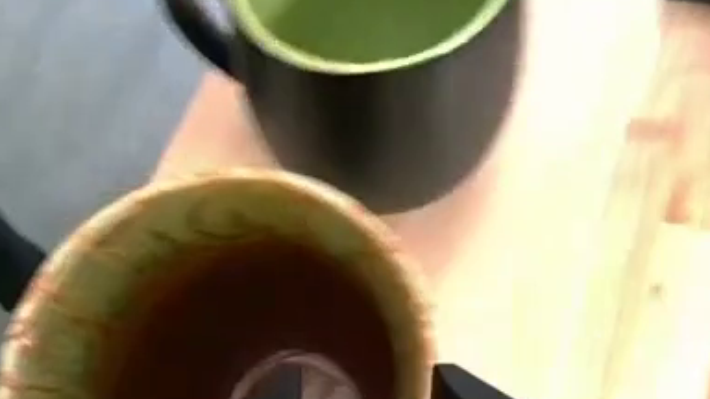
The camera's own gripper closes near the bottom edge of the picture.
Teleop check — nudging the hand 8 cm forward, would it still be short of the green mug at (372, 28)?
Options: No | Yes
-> Yes
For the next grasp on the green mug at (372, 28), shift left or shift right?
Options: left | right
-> right
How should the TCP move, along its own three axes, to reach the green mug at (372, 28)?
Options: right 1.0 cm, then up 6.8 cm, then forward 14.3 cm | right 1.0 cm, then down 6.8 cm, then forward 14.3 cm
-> right 1.0 cm, then up 6.8 cm, then forward 14.3 cm
